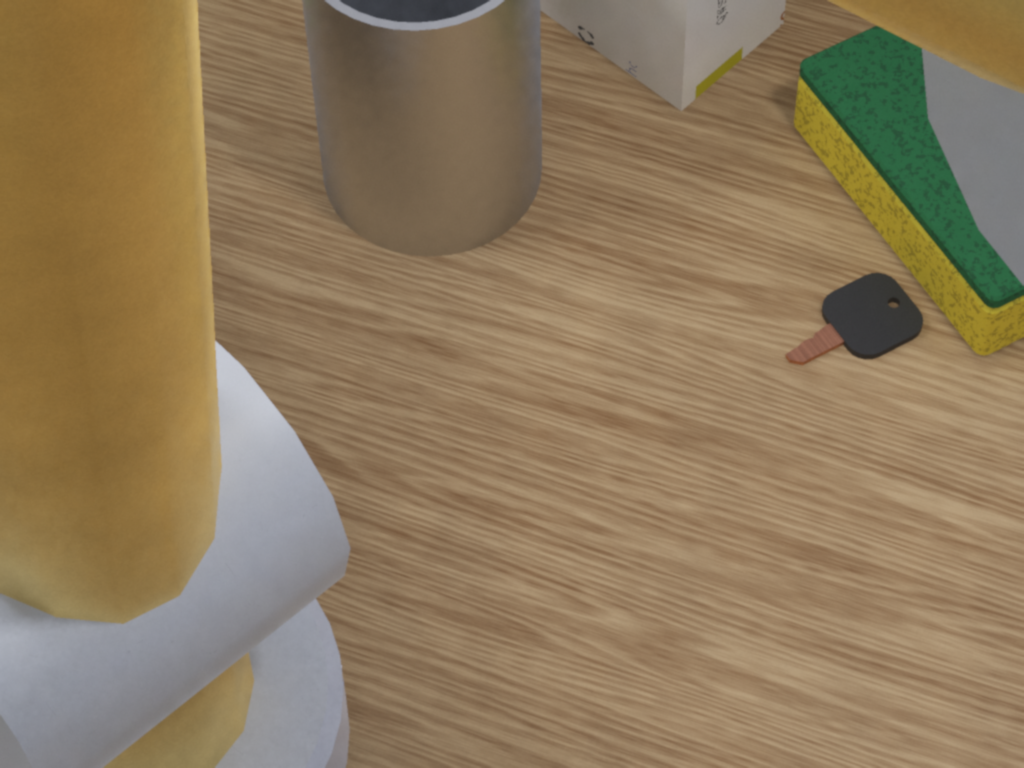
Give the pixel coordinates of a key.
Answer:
(863, 320)

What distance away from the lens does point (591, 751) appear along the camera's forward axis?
32.20 inches

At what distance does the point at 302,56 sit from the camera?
96.5cm

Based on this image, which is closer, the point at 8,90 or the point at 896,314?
the point at 8,90

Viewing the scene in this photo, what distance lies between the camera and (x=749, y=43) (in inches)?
37.66

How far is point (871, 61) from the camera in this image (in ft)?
3.006

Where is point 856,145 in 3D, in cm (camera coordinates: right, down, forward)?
(11.2, -7.7, 90.3)

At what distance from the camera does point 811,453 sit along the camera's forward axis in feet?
2.864

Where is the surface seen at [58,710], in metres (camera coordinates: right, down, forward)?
(-0.110, 0.079, 0.677)

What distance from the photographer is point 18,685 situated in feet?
2.200

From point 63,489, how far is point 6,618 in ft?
0.228

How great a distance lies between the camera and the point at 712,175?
93.3 cm

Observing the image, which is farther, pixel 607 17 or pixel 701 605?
pixel 607 17

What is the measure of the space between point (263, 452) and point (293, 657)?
4.61 inches

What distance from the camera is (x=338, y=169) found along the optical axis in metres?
0.901

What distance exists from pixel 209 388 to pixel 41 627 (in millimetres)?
82

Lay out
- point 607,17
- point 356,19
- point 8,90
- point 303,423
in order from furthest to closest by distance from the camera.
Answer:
point 607,17 > point 303,423 > point 356,19 > point 8,90

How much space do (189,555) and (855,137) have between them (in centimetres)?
31.6
